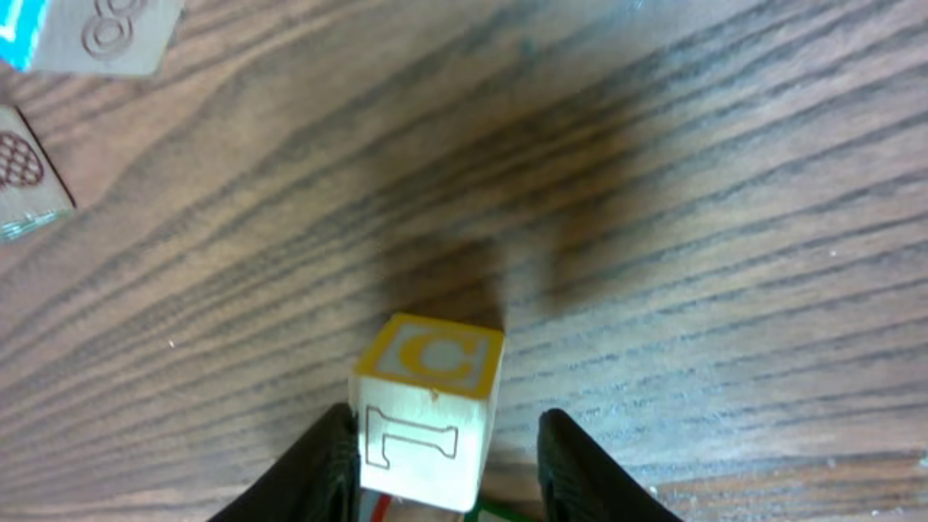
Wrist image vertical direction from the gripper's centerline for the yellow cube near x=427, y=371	Up
